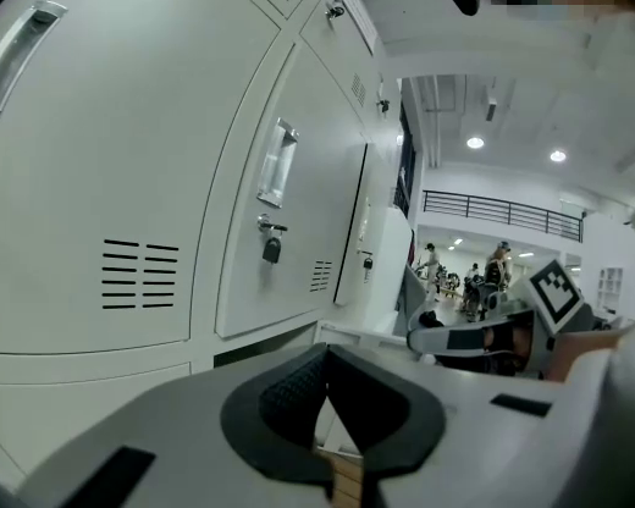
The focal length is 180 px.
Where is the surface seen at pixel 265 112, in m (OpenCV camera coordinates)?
(-0.065, -0.173, 0.190)

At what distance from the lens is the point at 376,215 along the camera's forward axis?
54.7cm

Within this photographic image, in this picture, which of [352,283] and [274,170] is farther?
[352,283]

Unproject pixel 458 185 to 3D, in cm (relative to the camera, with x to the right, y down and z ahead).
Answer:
(510.6, -252.3, 544.7)

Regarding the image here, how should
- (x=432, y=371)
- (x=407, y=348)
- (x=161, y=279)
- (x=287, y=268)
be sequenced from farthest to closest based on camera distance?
(x=407, y=348) → (x=287, y=268) → (x=161, y=279) → (x=432, y=371)

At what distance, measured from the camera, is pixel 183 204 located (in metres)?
0.148

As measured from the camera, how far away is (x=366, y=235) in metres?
0.496

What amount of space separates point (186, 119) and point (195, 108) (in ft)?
0.051

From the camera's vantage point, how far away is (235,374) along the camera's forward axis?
0.065 metres

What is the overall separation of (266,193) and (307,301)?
0.685ft

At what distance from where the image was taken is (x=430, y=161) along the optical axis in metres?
6.166

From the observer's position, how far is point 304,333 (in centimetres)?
44.4

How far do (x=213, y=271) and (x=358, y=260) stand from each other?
0.359 metres

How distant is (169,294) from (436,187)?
7.761 meters

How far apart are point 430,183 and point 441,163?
1117 mm

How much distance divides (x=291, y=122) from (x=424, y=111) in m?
6.409

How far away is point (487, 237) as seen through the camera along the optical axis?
15.705 feet

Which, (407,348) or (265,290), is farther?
(407,348)

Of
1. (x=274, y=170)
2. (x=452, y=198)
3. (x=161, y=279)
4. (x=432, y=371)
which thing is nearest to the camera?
(x=432, y=371)

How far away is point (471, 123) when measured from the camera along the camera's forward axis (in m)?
3.634

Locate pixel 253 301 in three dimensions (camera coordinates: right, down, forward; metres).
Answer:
(-0.082, 0.060, 0.226)

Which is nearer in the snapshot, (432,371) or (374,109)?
(432,371)

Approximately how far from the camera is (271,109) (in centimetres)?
19.1
